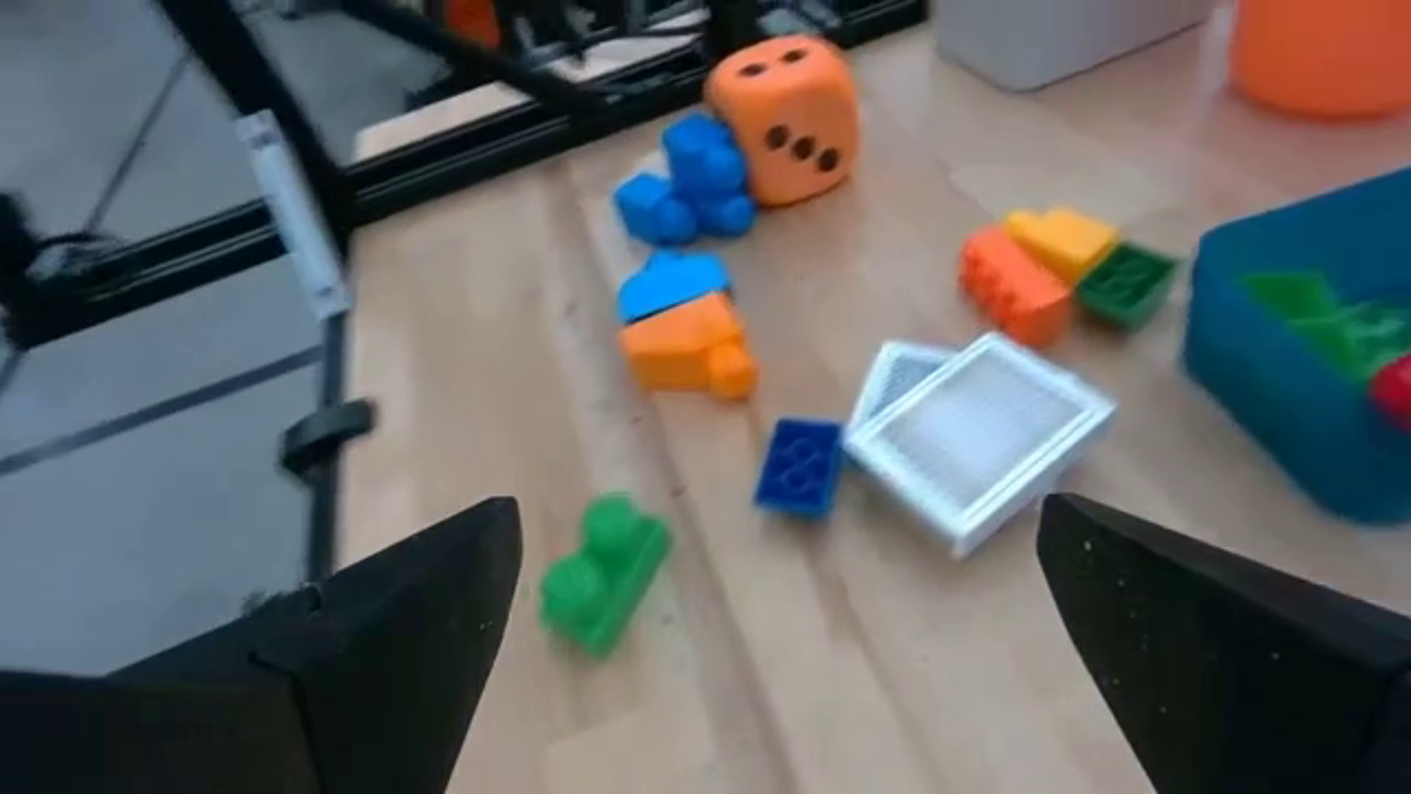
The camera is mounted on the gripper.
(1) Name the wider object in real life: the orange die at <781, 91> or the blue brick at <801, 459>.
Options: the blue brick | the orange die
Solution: the orange die
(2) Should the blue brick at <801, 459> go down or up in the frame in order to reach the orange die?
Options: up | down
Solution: up
